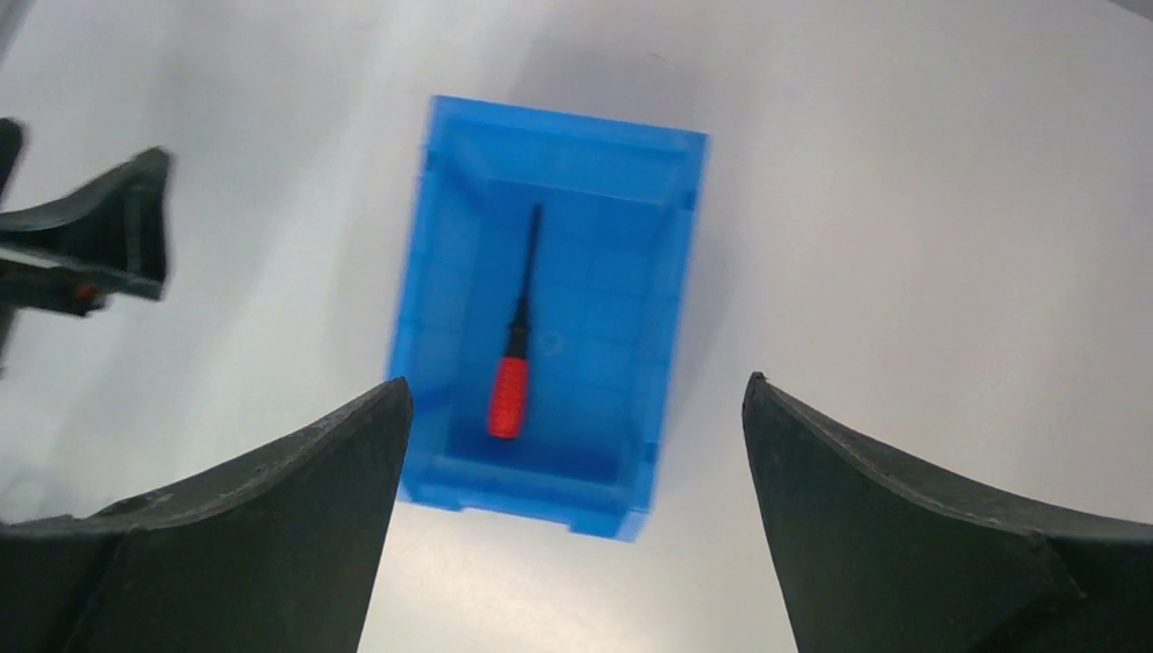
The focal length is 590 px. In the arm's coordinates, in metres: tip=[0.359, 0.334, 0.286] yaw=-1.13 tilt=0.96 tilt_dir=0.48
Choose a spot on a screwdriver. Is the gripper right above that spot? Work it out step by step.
Screwdriver: at (510, 391)
Spot straight below the gripper: (598, 374)
Gap right in the picture: about -0.060 m
Gap up in the picture: about -0.012 m
Picture right, in the arm's axes = (cos(yaw), sin(yaw)) = (cos(-1.13), sin(-1.13)) = (0.427, -0.904)
Picture up, in the arm's axes = (-sin(yaw), cos(yaw)) = (0.904, 0.427)
Move = gap right * picture right + gap up * picture up = -0.060 * (0.427, -0.904) + (-0.012) * (0.904, 0.427) = (-0.036, 0.049) m
New position = tip + move = (0.359, 0.334) + (-0.036, 0.049) = (0.323, 0.383) m
Length of the move = sqrt((-0.036)^2 + 0.049^2) = 0.061 m
Lined up (within 0.02 m)? 0.061 >= 0.02, so no
